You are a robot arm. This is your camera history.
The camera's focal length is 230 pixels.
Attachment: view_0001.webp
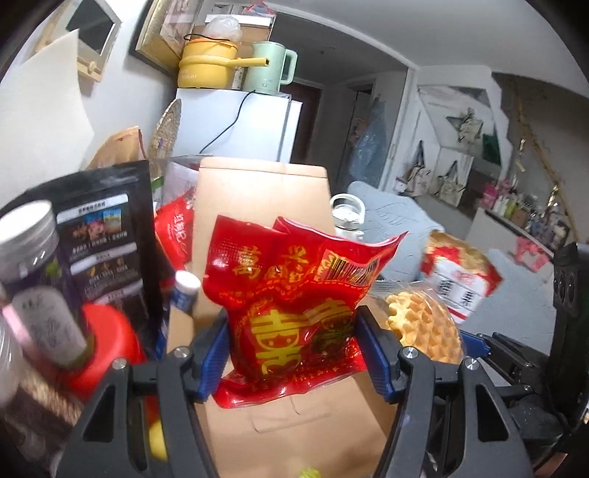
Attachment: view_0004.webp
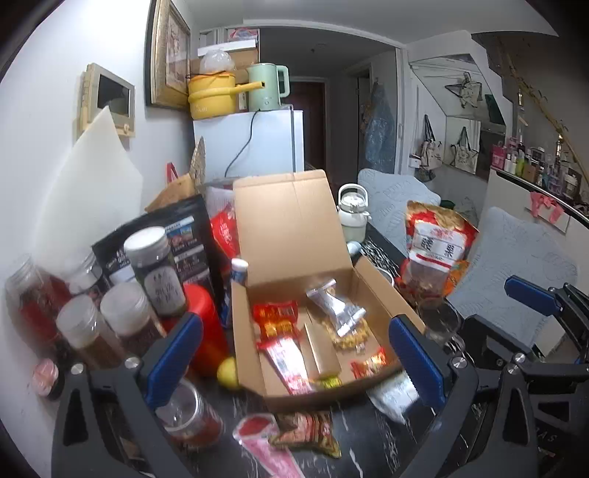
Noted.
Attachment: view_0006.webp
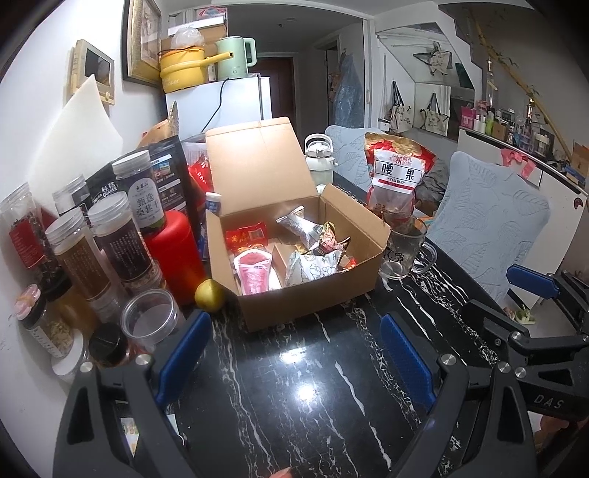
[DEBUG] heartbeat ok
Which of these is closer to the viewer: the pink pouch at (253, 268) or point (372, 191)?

the pink pouch at (253, 268)

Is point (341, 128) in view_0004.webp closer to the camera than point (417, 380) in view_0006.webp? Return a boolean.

false

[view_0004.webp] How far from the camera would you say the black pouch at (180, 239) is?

about 35.1 cm

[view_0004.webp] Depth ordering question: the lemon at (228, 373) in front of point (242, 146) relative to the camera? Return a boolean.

true

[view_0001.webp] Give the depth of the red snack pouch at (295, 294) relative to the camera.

about 9.4 cm

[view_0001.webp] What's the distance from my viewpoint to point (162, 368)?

about 6.3 cm

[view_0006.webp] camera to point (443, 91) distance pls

about 170.0 cm

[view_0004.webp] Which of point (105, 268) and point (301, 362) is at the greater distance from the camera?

point (301, 362)

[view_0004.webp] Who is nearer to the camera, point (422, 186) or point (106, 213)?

point (106, 213)

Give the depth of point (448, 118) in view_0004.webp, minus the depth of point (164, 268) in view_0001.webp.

138.6 cm

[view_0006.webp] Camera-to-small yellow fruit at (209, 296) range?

about 33.5 cm

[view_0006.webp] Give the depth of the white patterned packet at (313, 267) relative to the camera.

about 32.0 cm

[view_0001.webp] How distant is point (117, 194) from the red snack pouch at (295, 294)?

about 21.3 cm

